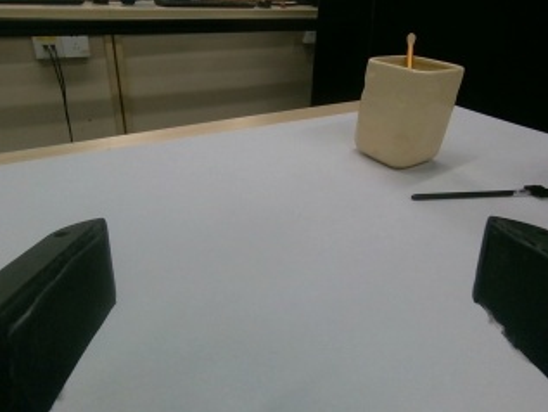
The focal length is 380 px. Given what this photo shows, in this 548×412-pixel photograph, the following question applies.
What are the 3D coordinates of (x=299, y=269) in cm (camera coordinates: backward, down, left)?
(-27.5, 4.6, -1.9)

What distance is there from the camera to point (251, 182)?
0.39 metres

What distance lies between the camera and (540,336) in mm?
75

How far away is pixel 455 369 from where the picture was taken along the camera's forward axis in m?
0.21

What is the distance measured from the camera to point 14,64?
3.834 feet

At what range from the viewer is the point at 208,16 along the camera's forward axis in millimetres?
1147

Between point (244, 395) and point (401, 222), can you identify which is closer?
point (244, 395)

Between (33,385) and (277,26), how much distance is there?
54.09 inches

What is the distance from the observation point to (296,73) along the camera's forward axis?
1.88m

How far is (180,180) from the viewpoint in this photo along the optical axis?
0.38 metres

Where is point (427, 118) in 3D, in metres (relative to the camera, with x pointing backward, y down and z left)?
(-0.405, -0.093, -0.163)

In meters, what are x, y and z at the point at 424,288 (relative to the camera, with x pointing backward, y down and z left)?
(-0.267, 0.058, -0.105)

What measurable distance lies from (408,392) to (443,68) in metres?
0.36

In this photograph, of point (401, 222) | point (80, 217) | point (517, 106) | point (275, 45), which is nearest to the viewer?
point (80, 217)

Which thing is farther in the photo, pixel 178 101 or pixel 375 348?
pixel 178 101

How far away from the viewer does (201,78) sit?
1.59 metres

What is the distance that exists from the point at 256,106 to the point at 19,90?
99.1 centimetres

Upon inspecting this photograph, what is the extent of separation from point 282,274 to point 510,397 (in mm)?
145

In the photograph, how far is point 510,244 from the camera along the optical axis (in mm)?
81

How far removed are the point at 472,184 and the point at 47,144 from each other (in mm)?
1405

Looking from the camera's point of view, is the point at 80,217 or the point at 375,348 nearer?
the point at 375,348

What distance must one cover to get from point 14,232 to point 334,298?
249mm

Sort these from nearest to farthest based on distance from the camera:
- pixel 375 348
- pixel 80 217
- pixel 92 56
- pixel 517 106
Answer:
pixel 375 348 → pixel 80 217 → pixel 517 106 → pixel 92 56
